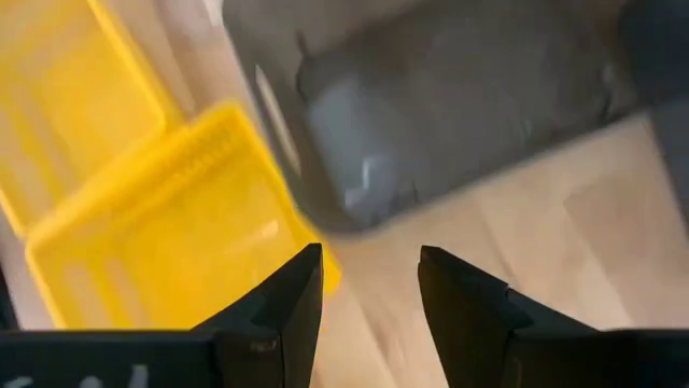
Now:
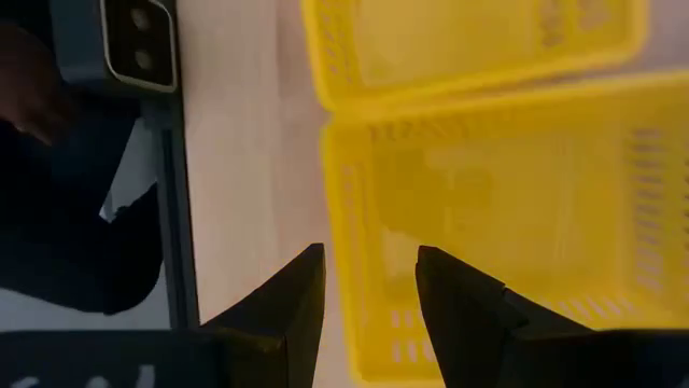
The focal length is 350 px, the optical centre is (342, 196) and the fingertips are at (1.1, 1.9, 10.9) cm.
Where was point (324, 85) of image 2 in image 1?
[15, 217]
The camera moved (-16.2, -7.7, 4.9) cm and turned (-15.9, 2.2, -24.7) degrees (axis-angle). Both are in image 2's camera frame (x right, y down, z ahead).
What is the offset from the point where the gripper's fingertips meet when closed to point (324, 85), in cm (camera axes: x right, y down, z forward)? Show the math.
Match in image 1: (15, 217)
Lens distortion: small
Without the rotation = (15, 217) rotated by (15.9, -2.2, 24.7) degrees = (6, -41)
Shift in x = 6 − 324 = -318 px
Pixels from centre = 6 − 342 = -336 px
Depth = (focal length × move right − pixels from centre × move ahead) / shift = (350 × (-16.2) − (-336) × 4.9) / (-318) = (-5670 − (-1646.4)) / (-318) = -4023.6 / (-318) = 12.7 cm
Right of the camera = (x − centre x) × depth / focal length = (324 − 342) × 12.7 / 350 = -0.7 cm
Down from the camera = (y − centre y) × depth / focal length = (85 − 196) × 12.7 / 350 = -4.0 cm
From the fingertips = (right, down, depth) − fingertips = (-0.7, -4.0, 12.7) − (1.1, 1.9, 10.9) = (-1.8, -5.9, 1.8) cm
If I closed now, would that point be between the fingertips? no
